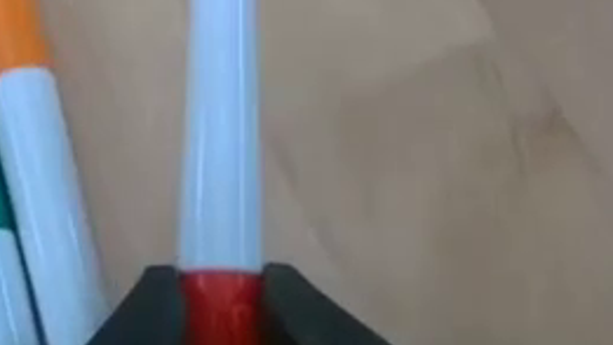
Operator: The point at (280, 303) is how far from the point at (508, 111)?
A. 12.2 cm
B. 6.5 cm
C. 22.9 cm
Robot: B
Operator: Along the optical axis, what's the offset from the point at (280, 303) to the point at (315, 83)?
A. 2.9 cm
B. 4.3 cm
C. 1.9 cm
Robot: B
Operator: Q: distance between the point at (172, 259) and the point at (571, 254)?
A. 11.0 cm
B. 6.4 cm
C. 3.7 cm
Robot: B
Operator: Straight-line distance, the point at (177, 34) to the point at (341, 235)?
A. 7.0 cm
B. 4.7 cm
Robot: B
